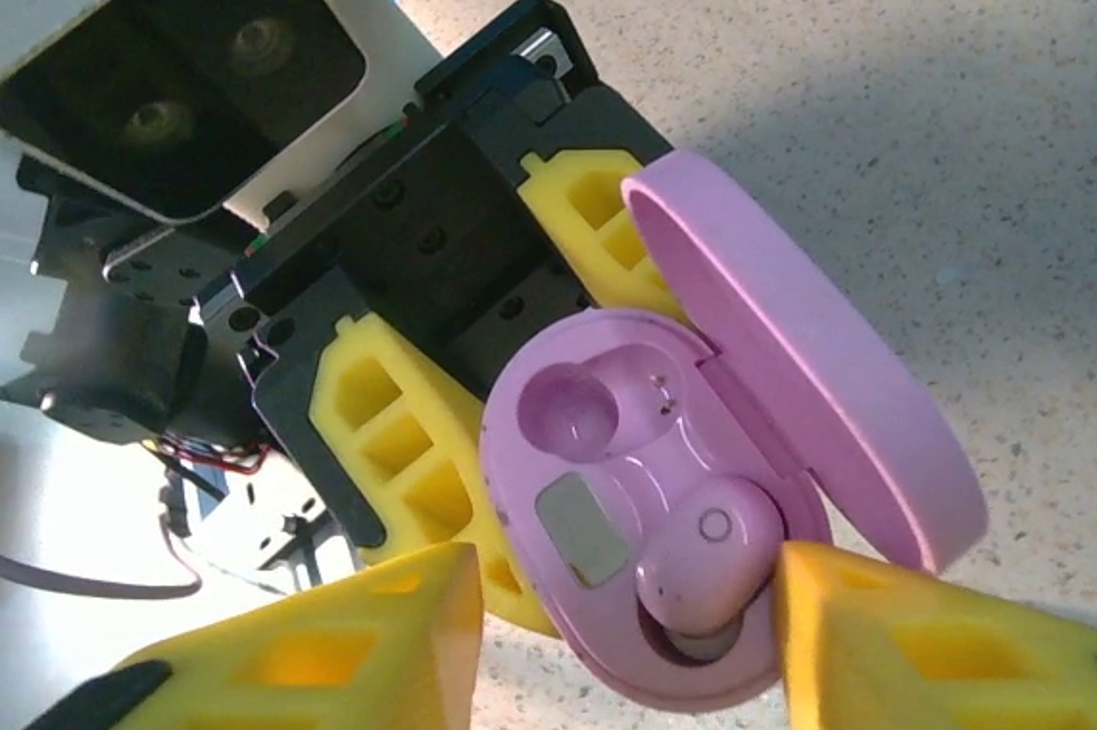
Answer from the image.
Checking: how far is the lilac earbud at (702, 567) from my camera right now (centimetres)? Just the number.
9.4
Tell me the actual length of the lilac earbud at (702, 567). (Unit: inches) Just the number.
0.8
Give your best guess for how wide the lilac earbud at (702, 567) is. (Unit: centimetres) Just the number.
1.4
